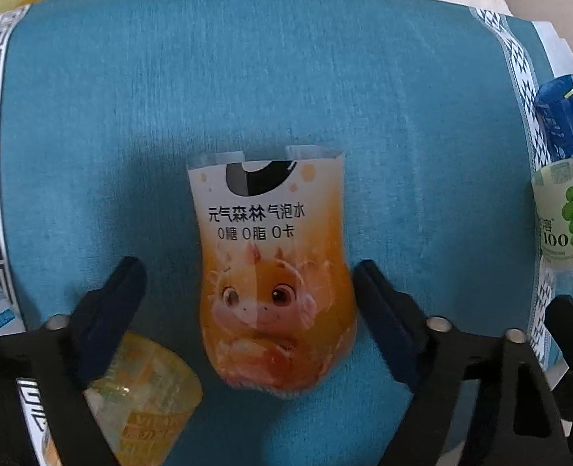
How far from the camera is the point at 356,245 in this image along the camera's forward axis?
6.25 inches

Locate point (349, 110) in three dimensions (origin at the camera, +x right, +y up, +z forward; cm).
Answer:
(3.5, 6.5, 15.2)

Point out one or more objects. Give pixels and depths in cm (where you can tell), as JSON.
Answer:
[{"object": "teal cloth", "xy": [203, 86], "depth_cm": 13.0}, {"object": "yellow cup", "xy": [140, 404]}, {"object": "green-dotted bottle", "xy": [566, 223]}, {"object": "blue bottle", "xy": [566, 115]}, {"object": "orange cup", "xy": [274, 273], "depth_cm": 8.9}]

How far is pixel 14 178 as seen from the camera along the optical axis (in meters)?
0.10

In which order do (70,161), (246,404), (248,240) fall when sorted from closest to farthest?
(248,240)
(70,161)
(246,404)

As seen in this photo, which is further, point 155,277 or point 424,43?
point 424,43

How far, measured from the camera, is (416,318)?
8.5 centimetres

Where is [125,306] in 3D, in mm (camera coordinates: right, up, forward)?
(-53, -27, 91)

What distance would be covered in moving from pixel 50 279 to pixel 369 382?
189mm

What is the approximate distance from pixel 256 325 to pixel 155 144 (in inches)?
3.66

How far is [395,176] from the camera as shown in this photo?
16.3 centimetres

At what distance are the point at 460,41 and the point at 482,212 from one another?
13.5cm

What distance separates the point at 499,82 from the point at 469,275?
16.5 cm

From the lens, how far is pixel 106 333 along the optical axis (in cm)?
7.6

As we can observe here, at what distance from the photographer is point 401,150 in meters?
0.16

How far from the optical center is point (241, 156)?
135 mm

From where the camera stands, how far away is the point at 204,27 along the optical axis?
12.6 centimetres

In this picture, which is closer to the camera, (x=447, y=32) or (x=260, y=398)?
(x=260, y=398)
